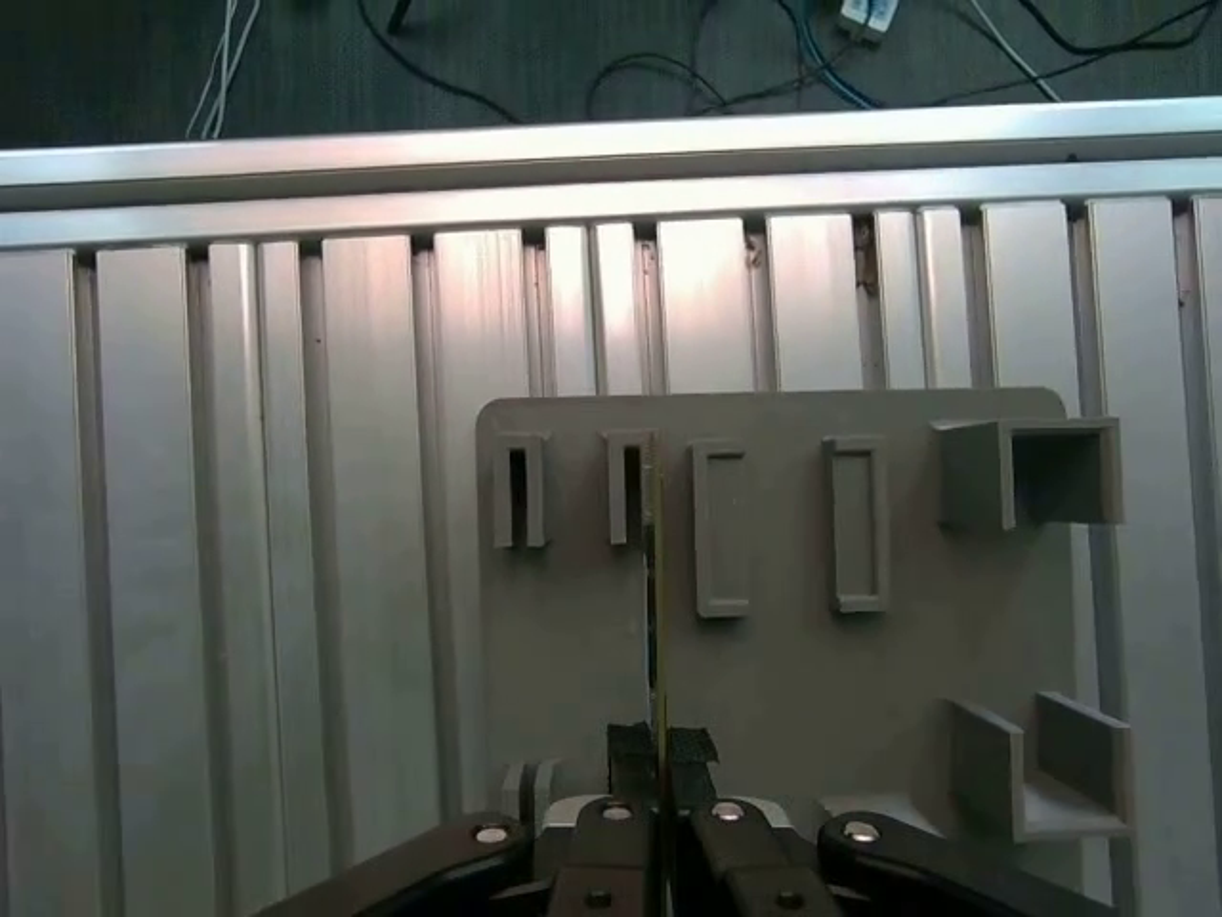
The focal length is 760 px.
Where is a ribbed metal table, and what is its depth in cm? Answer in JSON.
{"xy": [247, 574], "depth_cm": 26.4}
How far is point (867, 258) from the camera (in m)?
0.28
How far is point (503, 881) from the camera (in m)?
0.10
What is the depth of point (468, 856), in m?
0.10
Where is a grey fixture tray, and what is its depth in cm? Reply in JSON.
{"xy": [766, 648], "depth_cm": 25.9}
